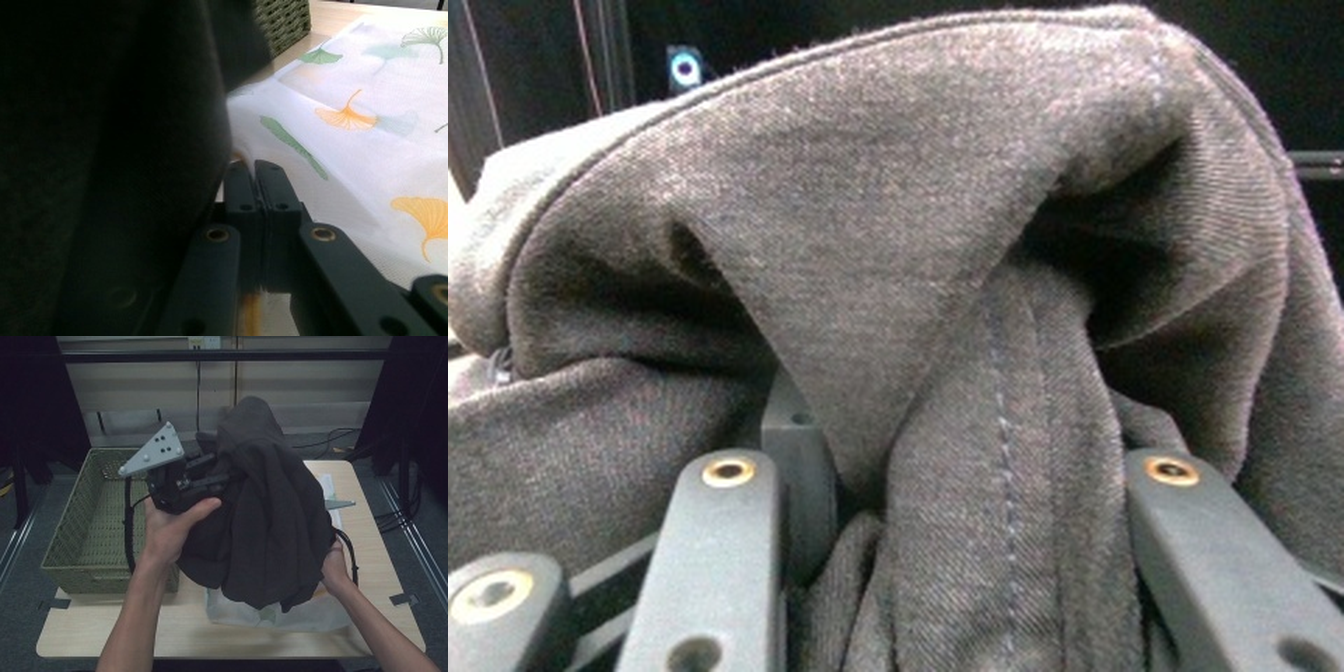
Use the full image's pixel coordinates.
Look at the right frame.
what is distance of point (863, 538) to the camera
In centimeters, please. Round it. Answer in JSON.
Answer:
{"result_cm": 8}
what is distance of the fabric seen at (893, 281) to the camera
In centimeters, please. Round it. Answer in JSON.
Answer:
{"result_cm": 7}
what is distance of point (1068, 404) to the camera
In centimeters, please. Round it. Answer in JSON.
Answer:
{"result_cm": 8}
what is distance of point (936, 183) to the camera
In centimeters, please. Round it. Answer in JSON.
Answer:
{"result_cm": 7}
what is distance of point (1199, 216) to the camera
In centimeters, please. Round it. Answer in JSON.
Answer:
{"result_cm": 7}
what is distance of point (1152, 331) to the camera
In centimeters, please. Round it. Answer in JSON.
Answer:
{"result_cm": 9}
